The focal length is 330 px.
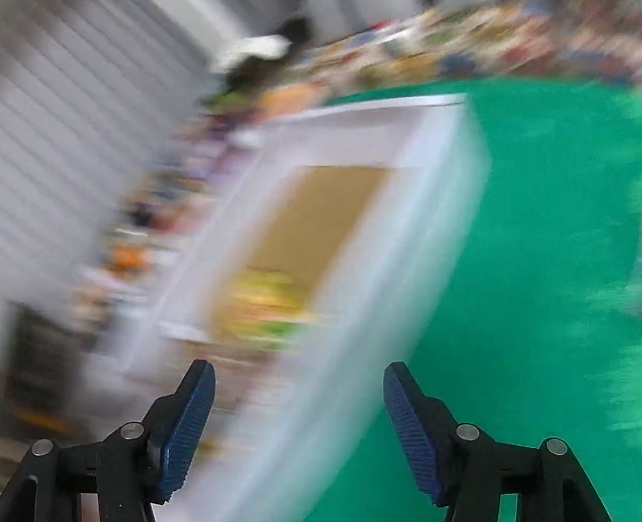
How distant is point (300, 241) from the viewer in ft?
1.414

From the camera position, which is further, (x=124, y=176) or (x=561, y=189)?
(x=124, y=176)

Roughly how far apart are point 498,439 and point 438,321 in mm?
118

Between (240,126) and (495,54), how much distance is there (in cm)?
73.3

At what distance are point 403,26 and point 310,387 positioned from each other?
123.5cm

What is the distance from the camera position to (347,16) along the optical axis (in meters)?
1.118

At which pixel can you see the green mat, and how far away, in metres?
(539, 302), 0.235 metres

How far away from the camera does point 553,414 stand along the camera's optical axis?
0.178 metres

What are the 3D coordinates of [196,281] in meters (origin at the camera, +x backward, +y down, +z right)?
(-0.463, 0.030, -0.185)

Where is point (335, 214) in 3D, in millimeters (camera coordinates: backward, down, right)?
(-432, -61, 20)

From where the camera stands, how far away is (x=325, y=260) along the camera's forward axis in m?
0.388

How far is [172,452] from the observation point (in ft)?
0.230

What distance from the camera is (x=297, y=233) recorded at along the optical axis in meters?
0.446

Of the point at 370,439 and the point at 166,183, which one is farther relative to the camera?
the point at 166,183

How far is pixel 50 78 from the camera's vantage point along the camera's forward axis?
1.309 m

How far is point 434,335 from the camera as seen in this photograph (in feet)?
0.884

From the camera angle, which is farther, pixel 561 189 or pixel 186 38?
pixel 186 38

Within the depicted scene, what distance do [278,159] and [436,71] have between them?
0.573 m
